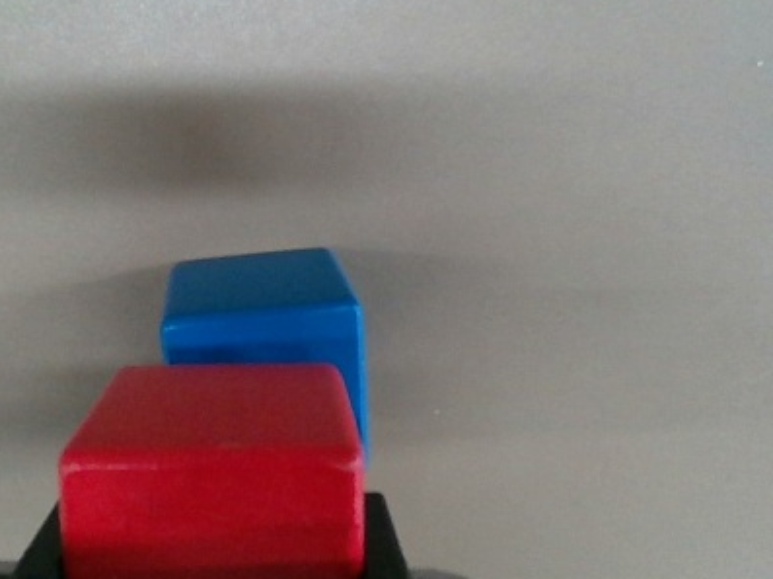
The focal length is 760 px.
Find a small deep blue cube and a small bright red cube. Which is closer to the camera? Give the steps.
Small deep blue cube: at (265, 330), depth ≈ 18.5 cm
Small bright red cube: at (211, 535), depth ≈ 12.2 cm
Compare the depths: 12.2 < 18.5
Closer: small bright red cube
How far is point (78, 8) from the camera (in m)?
0.205
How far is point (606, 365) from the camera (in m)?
0.248
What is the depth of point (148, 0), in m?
0.205
